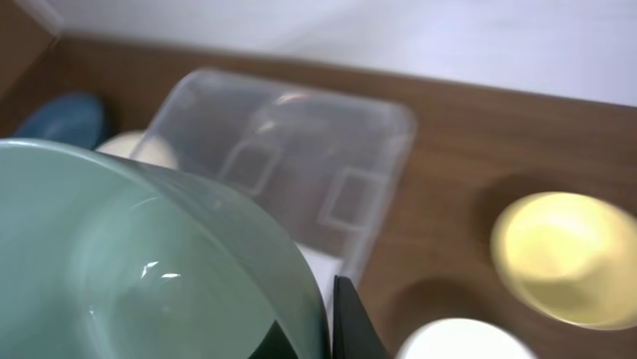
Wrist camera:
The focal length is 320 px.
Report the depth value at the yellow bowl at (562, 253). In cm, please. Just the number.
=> 32.7
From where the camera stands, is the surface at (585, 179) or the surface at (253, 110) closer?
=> surface at (585, 179)
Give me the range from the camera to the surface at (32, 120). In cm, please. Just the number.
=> 59.5
